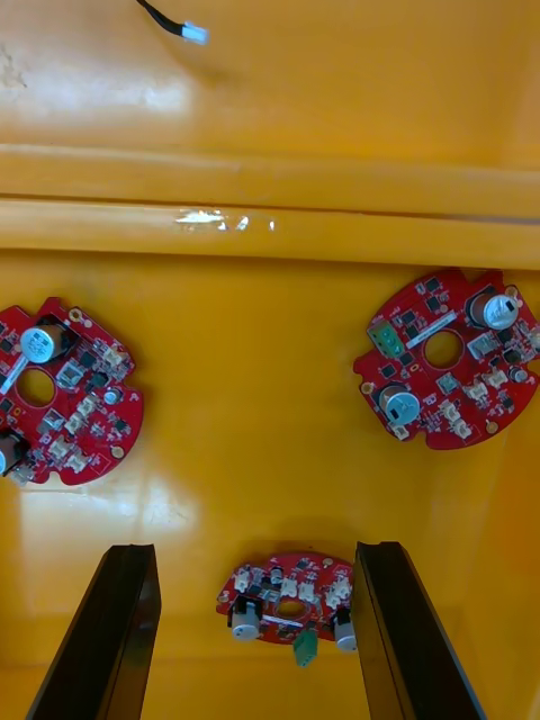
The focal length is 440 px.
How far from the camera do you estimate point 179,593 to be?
269 millimetres

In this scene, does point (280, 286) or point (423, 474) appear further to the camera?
point (423, 474)

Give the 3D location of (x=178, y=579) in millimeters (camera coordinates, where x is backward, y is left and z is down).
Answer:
(-266, 49, 140)

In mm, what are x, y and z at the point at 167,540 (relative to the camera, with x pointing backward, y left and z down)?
(-255, 54, 111)

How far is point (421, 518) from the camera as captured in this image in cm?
26.2

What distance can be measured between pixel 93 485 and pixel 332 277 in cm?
16.8

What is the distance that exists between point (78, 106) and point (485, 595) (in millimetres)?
338

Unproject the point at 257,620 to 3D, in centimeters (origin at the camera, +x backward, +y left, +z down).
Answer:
(-25.6, 0.1, 15.8)

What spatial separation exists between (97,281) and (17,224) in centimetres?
7.0

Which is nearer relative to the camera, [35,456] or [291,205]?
[291,205]

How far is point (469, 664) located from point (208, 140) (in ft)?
1.135

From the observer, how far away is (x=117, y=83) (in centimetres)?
18.1

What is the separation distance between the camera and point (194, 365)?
8.71 inches

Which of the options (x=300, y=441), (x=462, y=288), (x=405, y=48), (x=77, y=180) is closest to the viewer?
(x=77, y=180)

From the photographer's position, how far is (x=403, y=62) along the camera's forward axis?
7.28 inches

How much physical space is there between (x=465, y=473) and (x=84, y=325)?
8.69 inches

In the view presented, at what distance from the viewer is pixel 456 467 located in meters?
0.251

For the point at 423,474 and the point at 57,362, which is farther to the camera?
the point at 423,474

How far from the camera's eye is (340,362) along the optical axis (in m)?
0.226

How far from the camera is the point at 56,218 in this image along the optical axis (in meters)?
0.135

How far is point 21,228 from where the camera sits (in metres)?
0.136

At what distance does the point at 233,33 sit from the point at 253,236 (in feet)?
0.328

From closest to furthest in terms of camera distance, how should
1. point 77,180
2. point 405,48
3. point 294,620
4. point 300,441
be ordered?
1. point 77,180
2. point 405,48
3. point 300,441
4. point 294,620
